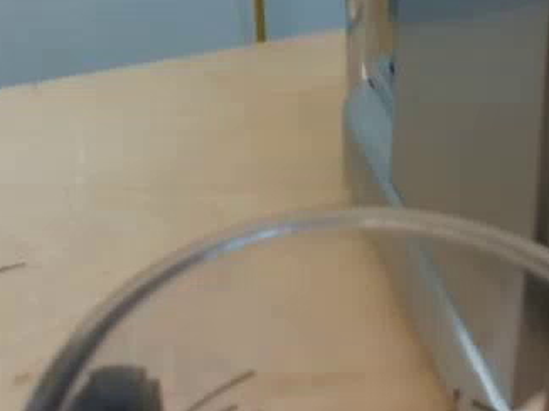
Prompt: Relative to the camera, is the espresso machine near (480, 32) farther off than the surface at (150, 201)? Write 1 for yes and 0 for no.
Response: 0

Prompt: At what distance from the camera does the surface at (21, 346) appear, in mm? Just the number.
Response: 399

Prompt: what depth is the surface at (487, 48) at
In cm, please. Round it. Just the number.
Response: 27

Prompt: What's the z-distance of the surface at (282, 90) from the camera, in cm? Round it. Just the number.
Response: 53

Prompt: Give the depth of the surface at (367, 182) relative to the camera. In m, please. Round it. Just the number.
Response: 0.40

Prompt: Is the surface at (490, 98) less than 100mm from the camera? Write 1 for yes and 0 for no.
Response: 0

